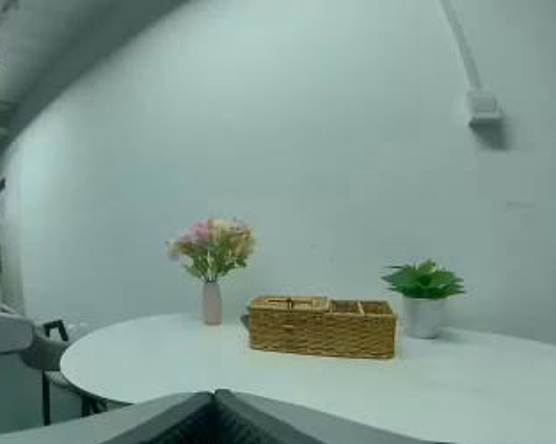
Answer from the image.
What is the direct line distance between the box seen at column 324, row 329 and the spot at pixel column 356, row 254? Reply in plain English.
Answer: The Euclidean distance from the box seen at column 324, row 329 to the spot at pixel column 356, row 254 measures 354 mm.
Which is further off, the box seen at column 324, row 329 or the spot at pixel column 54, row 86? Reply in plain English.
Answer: When the box seen at column 324, row 329 and the spot at pixel column 54, row 86 are compared by camera distance, the farther is the spot at pixel column 54, row 86.
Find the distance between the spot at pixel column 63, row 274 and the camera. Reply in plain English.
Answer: The spot at pixel column 63, row 274 lies at roughly 1468 mm from the camera.
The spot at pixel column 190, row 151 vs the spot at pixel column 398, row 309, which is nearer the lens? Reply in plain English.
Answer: The nearer to the camera, of the spot at pixel column 190, row 151 and the spot at pixel column 398, row 309, is the spot at pixel column 398, row 309.
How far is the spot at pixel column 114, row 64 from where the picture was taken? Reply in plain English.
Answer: From the viewpoint of this photo, the spot at pixel column 114, row 64 is 1363 mm away.
